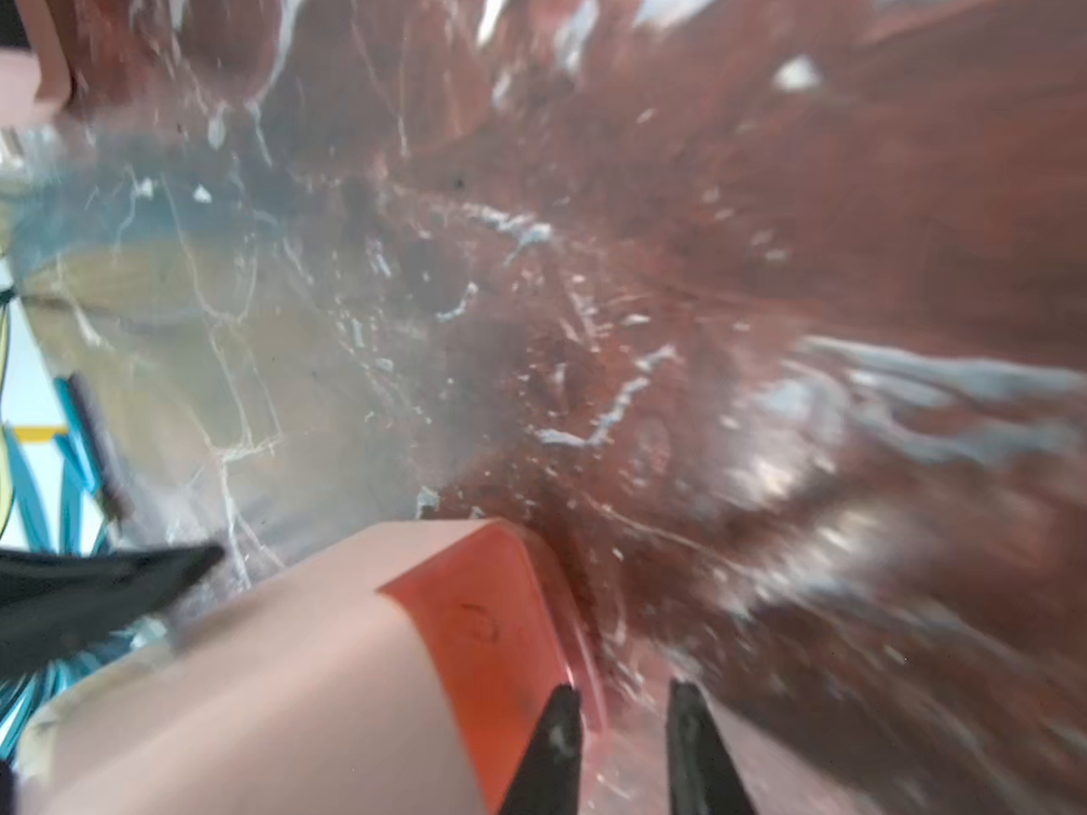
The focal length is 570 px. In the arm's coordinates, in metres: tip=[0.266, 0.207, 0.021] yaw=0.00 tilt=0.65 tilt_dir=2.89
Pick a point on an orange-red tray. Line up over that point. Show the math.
Orange-red tray: at (490, 637)
Where the gripper would land: (668, 662)
Gap right in the picture ≈ -0.024 m
Gap up in the picture ≈ 0.007 m
Picture right, in the arm's axes = (cos(yaw), sin(yaw)) = (cos(0.00), sin(0.00)) = (1.000, 0.000)
Picture up, in the arm's axes = (-sin(yaw), cos(yaw)) = (0.000, 1.000)
Move = gap right × picture right + gap up × picture up = -0.024 × (1.000, 0.000) + 0.007 × (0.000, 1.000) = (-0.024, 0.007) m
Target = tip + move = (0.266, 0.207) + (-0.024, 0.007) = (0.242, 0.214) m
Length of the move = √((-0.024)² + 0.007²) = 0.025 m
Already lined up (within 0.02 m)? 0.025 ≥ 0.02, so no
